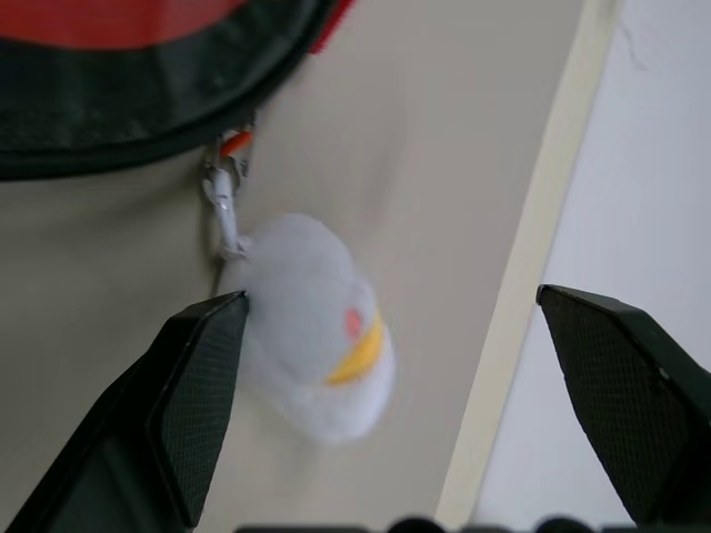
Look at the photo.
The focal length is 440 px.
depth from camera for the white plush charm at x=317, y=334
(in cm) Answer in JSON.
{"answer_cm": 11.5}
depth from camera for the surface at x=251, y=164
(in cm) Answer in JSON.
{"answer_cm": 12.1}
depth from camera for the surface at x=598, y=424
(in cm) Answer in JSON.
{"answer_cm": 8.1}
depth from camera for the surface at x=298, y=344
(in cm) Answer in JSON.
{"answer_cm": 11.4}
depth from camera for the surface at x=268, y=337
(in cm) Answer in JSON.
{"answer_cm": 11.2}
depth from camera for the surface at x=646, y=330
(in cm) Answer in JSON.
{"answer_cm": 7.3}
